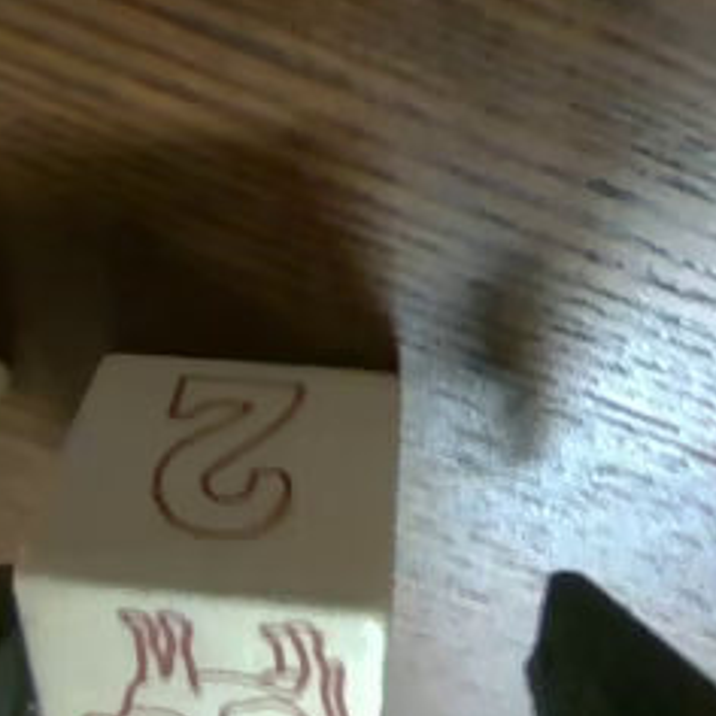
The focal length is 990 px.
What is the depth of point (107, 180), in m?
0.092
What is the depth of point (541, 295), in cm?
9.3
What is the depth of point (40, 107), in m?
0.089
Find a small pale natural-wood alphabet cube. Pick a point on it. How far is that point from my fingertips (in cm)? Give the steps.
Where the fingertips would meet: pixel (280, 619), depth ≈ 9.5 cm
Small pale natural-wood alphabet cube: pixel (207, 553), depth ≈ 8.1 cm
Forward = object depth - fingertip depth = 8.1 - 9.5 = -1.4 cm
Right of the fingertips ≈ -0.6 cm
Down from the fingertips ≈ -1.1 cm
Distance = √(forward² + right² + down²) = √((-1.4)² + (-0.6)² + (-1.1)²) = 1.9 cm
